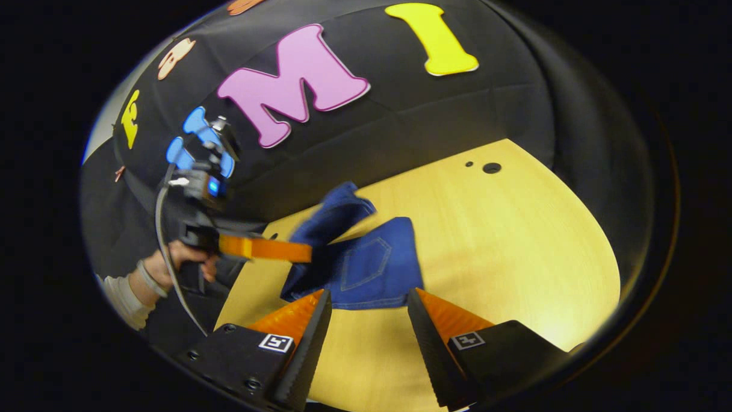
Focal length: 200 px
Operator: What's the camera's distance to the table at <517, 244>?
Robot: Around 259 millimeters
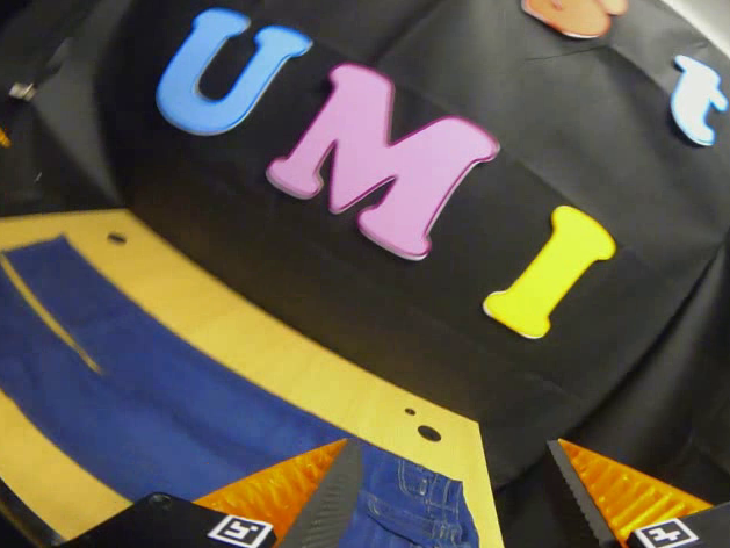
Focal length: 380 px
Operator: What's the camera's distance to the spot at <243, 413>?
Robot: Around 501 millimeters
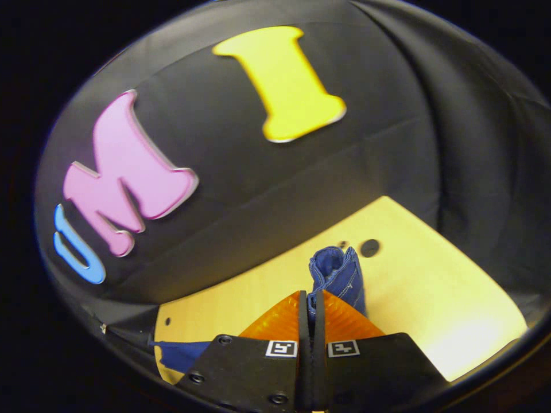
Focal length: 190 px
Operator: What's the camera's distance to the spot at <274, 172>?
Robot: Around 372 millimeters
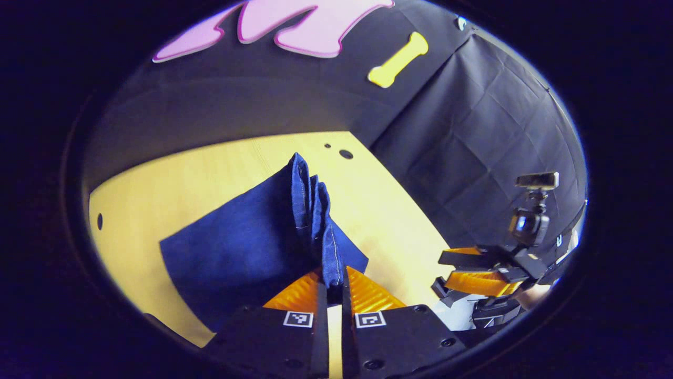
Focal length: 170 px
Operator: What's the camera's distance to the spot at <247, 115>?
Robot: Around 296 millimeters
